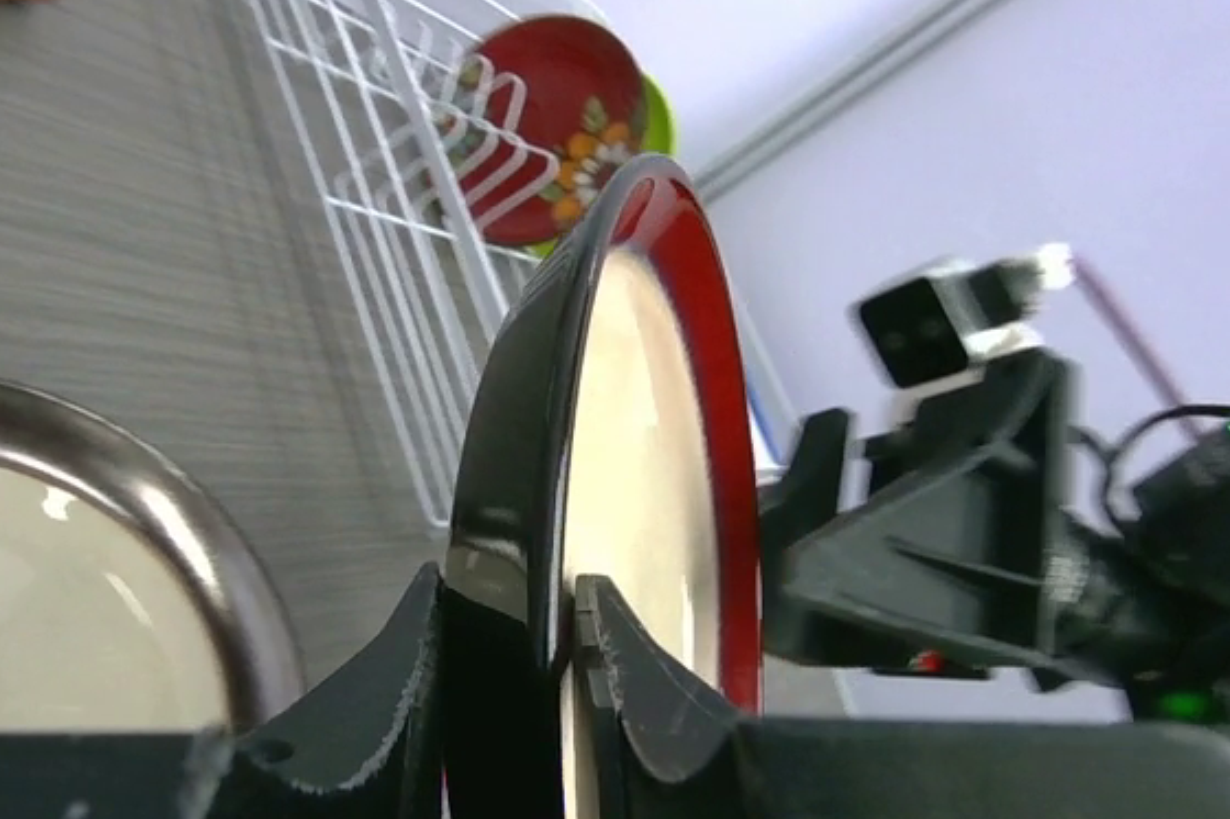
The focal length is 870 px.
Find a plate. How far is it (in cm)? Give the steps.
Position in the image: (583, 110)
Endpoints: (549, 16), (549, 238)
Size in the image = 238 - 16 = 222 px
True size: about 14.0 cm
Depth = focal length * true size / size in the image = 870 * 14.0 / 222 = 54.9 cm
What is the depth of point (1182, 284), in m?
0.694
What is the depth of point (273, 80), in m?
0.518
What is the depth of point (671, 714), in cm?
8.4
